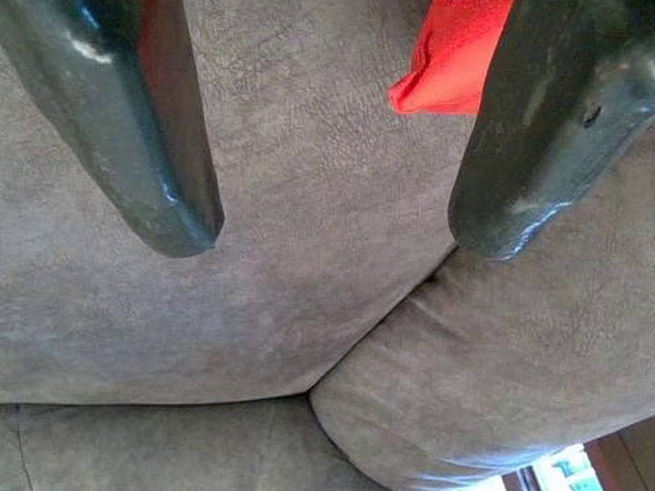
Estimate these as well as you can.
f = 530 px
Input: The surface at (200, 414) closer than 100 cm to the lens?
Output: Yes
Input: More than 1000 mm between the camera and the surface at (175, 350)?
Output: No
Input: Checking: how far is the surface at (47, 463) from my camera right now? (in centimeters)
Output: 54.9 cm
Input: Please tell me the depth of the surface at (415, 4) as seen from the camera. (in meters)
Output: 0.308 m
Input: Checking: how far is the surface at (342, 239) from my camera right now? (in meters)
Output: 0.394 m
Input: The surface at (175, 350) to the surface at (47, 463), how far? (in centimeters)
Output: 22.1 cm
